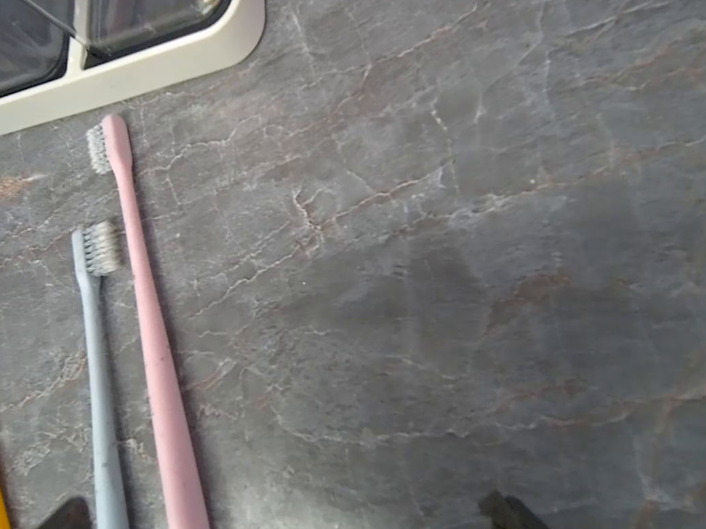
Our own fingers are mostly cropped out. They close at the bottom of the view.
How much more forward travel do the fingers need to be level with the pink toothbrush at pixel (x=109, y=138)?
0.13 m
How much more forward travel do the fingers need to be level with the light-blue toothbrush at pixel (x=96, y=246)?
0.11 m
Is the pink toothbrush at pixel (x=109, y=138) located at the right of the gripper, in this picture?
No
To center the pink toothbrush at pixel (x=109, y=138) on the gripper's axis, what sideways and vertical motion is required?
0.07 m left / 0.05 m up
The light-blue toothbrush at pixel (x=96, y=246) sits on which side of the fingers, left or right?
Left
